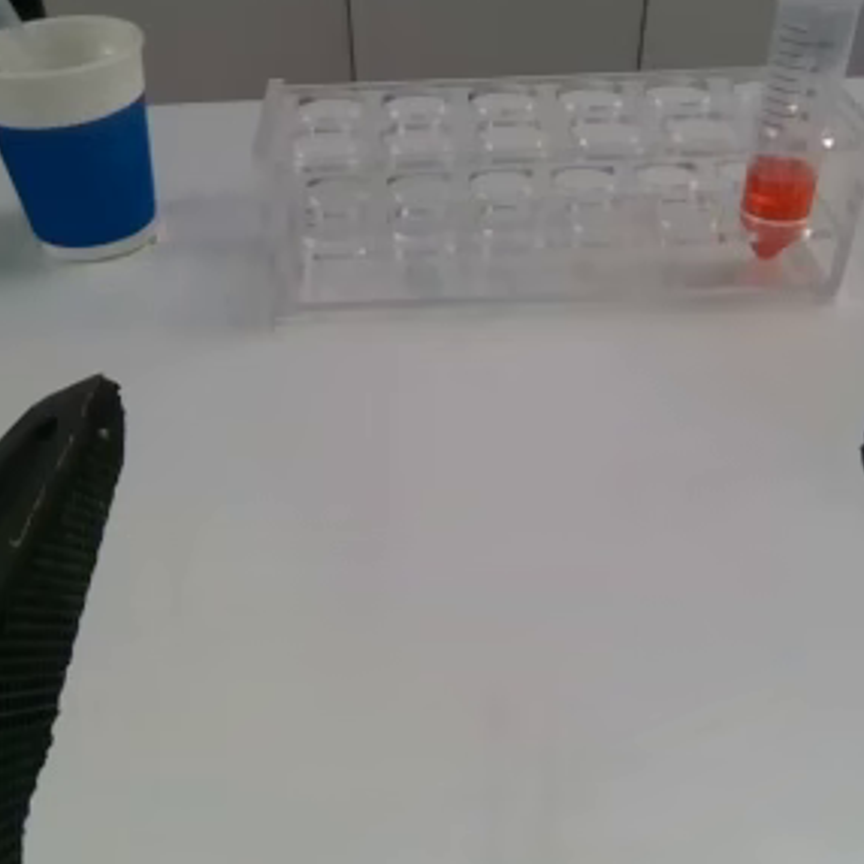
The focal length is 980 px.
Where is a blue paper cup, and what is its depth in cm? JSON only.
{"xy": [61, 101], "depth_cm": 40.3}
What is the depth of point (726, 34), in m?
1.247
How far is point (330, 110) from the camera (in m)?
0.405
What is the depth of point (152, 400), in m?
0.377
